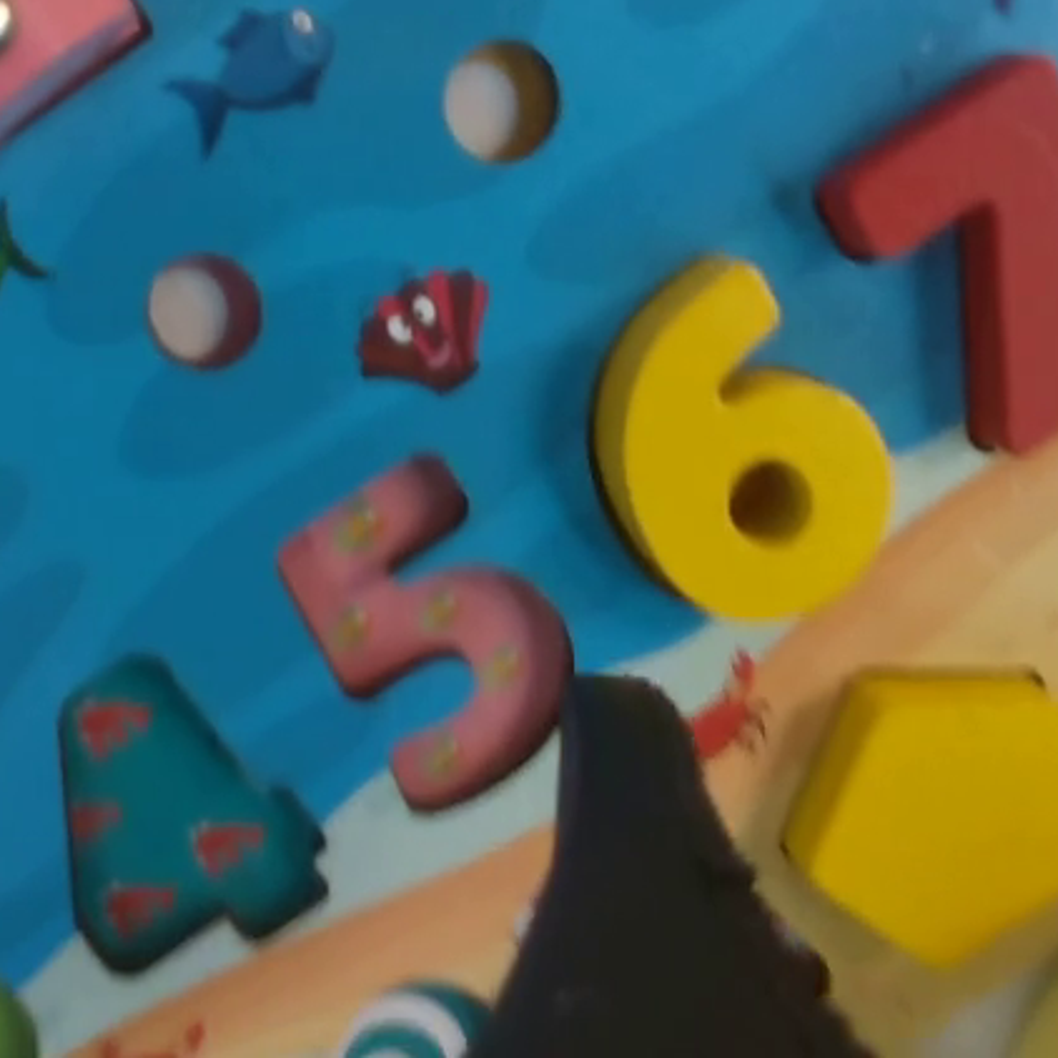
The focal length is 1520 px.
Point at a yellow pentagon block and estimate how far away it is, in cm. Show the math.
Position in the image: (938, 808)
Endpoints: (938, 670), (938, 966)
Apparent size = 966 − 670 = 296 px
Physical size ≈ 3.6 cm
Distance = focal length × physical size ÷ apparent size = 1520 × 3.6 ÷ 296 = 18.5 cm
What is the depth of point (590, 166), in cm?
16.3
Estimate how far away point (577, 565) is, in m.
0.173
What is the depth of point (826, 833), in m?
0.178
